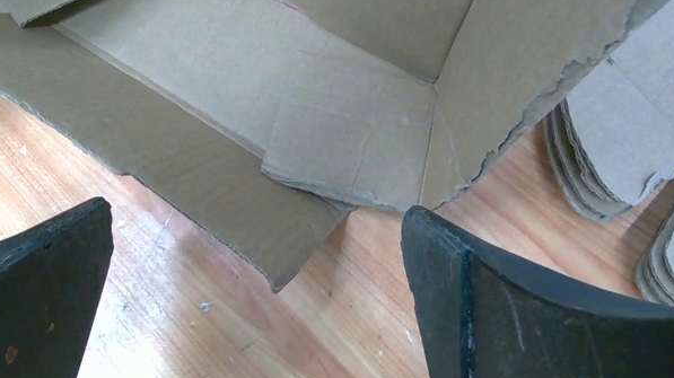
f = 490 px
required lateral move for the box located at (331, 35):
right
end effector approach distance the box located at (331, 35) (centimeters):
9.3
